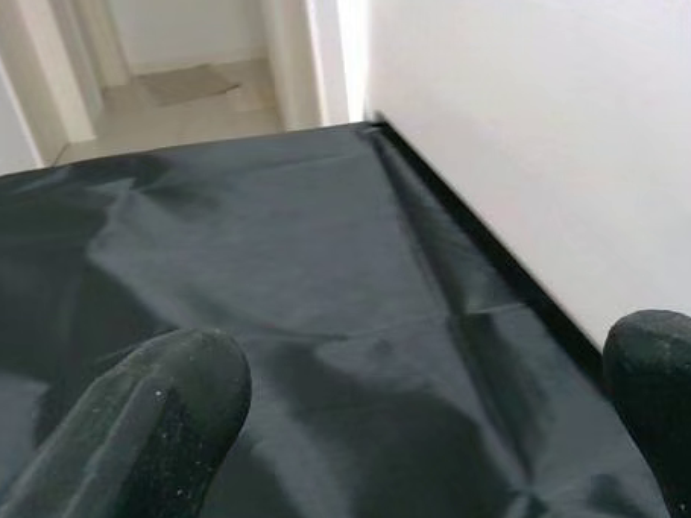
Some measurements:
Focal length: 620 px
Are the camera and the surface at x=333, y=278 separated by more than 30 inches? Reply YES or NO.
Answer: NO
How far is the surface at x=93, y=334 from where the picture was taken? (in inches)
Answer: 12.5
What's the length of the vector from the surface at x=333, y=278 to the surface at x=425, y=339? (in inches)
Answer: 2.9
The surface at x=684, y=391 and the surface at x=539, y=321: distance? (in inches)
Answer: 8.7
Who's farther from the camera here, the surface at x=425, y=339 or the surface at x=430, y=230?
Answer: surface at x=430, y=230
